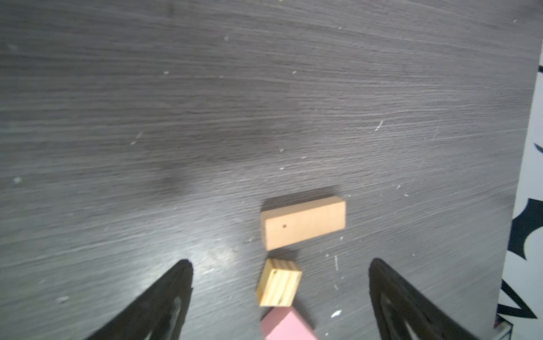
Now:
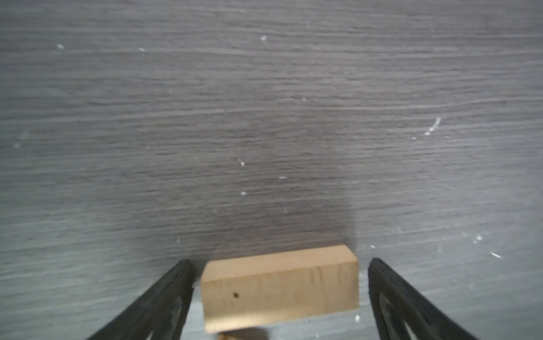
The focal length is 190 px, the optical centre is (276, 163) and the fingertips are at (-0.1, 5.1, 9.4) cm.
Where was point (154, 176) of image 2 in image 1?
[228, 160]
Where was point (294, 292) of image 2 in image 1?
[314, 222]
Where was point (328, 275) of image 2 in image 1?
[331, 211]
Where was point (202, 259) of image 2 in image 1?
[257, 212]
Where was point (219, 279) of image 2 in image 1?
[275, 218]
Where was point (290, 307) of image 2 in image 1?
[311, 231]
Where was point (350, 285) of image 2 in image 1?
[342, 215]
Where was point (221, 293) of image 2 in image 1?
[276, 225]
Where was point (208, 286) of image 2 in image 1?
[269, 222]
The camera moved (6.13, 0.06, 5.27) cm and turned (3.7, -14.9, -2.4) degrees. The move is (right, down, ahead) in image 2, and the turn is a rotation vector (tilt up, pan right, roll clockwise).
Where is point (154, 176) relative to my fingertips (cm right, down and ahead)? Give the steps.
In image 1: (228, 160)
Lens distortion: small
Without the rotation = (228, 160) rotated by (-3.7, 14.9, 2.4) degrees = (278, 171)
Shift in x = 278 − 154 = 124 px
Pixels from centre = 278 − 276 = 2 px
Depth = (focal length × move right − pixels from centre × move ahead) ÷ shift = (190 × 6.13 − 2 × 5.27) ÷ 124 = (1164.7 − 10.54) ÷ 124 = 1154.16 ÷ 124 = 9.3 cm
Right of the camera = (x − centre x) × depth ÷ focal length = (154 − 276) × 9.3 ÷ 190 = -6.0 cm
Down from the camera = (y − centre y) × depth ÷ focal length = (176 − 163) × 9.3 ÷ 190 = 0.6 cm
Offset = (right, down, depth) − fingertips = (-6.0, 0.6, 9.3) − (-0.1, 5.1, 9.4) = (-5.9, -4.5, -0.1) cm
Between the fingers? no
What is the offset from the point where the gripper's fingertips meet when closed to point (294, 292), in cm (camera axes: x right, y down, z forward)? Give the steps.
In image 1: (314, 222)
Lens distortion: small
Without the rotation = (314, 222) rotated by (-3.7, 14.9, 2.4) degrees = (368, 245)
Shift in x = 368 − 294 = 74 px
Pixels from centre = 368 − 276 = 92 px
Depth = (focal length × move right − pixels from centre × move ahead) ÷ shift = (190 × 6.13 − 92 × 5.27) ÷ 74 = (1164.7 − 484.84) ÷ 74 = 679.86 ÷ 74 = 9.2 cm
Right of the camera ≈ 0.8 cm
Down from the camera ≈ 5.9 cm
Offset = (right, down, depth) − fingertips = (0.8, 5.9, 9.2) − (-0.1, 5.1, 9.4) = (0.9, 0.8, -0.2) cm
Between the fingers? yes
